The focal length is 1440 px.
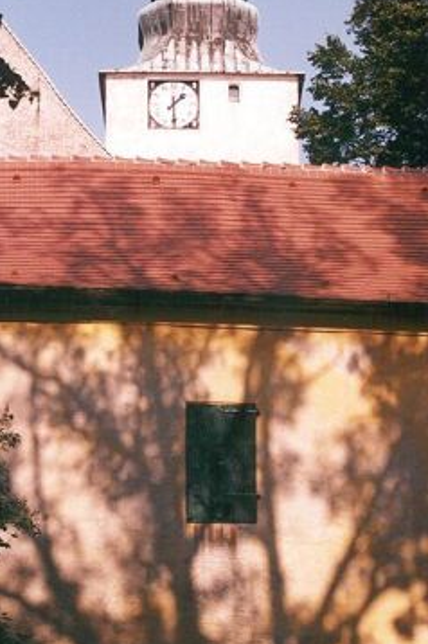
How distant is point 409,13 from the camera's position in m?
25.1

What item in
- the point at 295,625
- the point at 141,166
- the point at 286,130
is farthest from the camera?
the point at 286,130

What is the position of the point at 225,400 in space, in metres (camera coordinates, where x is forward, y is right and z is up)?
(17.34, 0.14, -0.94)

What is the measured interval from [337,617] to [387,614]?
0.60 meters

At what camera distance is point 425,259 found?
60.6 ft

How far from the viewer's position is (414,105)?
25.7m

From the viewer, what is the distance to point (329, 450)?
17.3m

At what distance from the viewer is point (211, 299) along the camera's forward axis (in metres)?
17.3

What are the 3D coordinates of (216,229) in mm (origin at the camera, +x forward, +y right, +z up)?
(18890, 36, 1215)

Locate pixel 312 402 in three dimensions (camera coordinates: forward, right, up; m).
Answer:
(17.41, 1.18, -0.96)

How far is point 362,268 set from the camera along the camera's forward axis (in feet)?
59.5

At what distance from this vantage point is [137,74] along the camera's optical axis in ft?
163

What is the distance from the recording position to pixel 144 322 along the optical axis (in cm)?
1735

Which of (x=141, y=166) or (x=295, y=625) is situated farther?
(x=141, y=166)

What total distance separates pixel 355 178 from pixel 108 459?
5.88 m

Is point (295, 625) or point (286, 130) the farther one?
point (286, 130)

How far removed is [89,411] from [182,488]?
144 cm

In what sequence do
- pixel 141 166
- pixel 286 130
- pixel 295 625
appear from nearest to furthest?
1. pixel 295 625
2. pixel 141 166
3. pixel 286 130

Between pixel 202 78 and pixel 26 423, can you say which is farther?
pixel 202 78

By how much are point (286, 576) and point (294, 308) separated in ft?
10.4

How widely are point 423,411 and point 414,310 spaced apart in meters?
1.23

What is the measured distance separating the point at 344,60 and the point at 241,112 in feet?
76.8

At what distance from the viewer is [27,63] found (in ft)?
100.0
